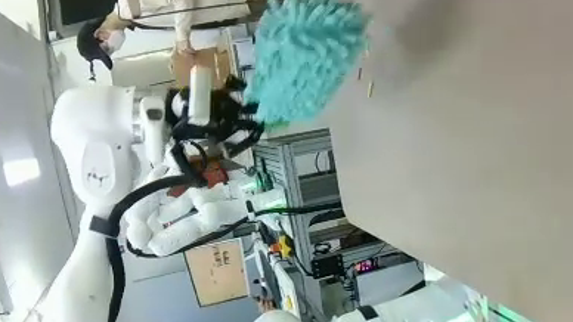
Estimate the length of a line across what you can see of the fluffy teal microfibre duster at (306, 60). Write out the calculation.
Physical size ≈ 10.8 cm
Opposite edges: (256, 50), (351, 69)
Apparent size = √((351 - 256)² + (69 - 50)²) = 97 px
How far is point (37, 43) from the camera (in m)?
5.093
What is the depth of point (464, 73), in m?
0.553
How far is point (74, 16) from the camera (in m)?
5.330
